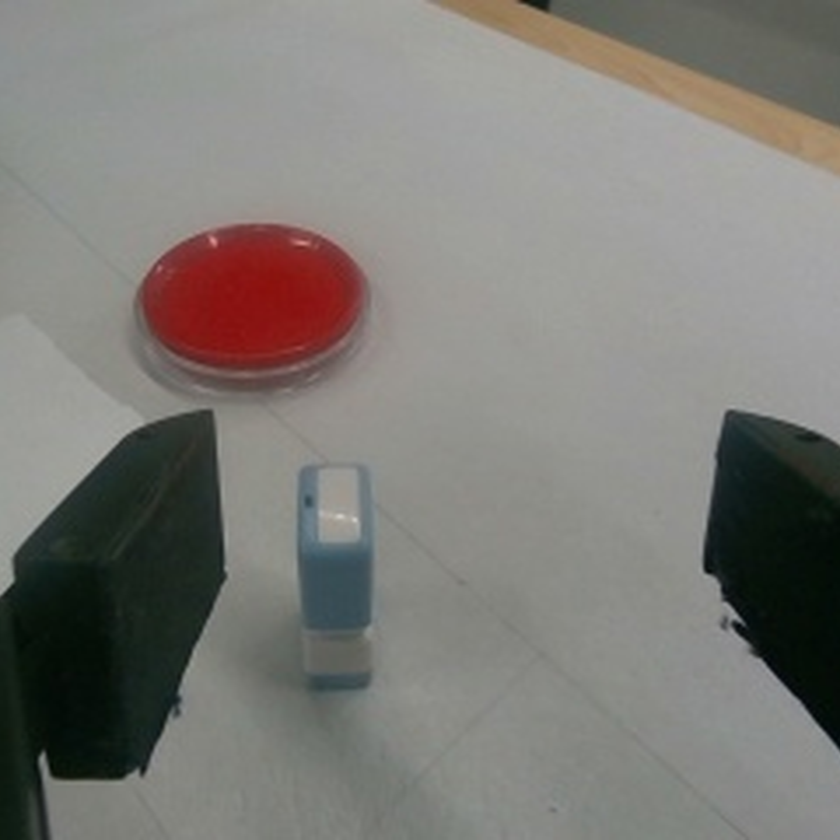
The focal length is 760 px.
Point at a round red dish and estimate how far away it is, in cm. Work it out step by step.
Pixel: (257, 306)
Edges: (138, 306), (365, 306)
Size in pixels = 365 - 138 = 227 px
True size ~ 7.6 cm
Distance from the camera = focal length * true size / size in pixels = 760 * 7.6 / 227 = 25.4 cm
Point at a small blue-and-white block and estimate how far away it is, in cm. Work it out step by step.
Pixel: (334, 572)
Edges: (299, 575), (372, 575)
Size in pixels = 372 - 299 = 73 px
True size ~ 1.4 cm
Distance from the camera = focal length * true size / size in pixels = 760 * 1.4 / 73 = 14.6 cm
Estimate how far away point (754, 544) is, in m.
0.091
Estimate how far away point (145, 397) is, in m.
0.247
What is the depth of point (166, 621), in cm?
7.9
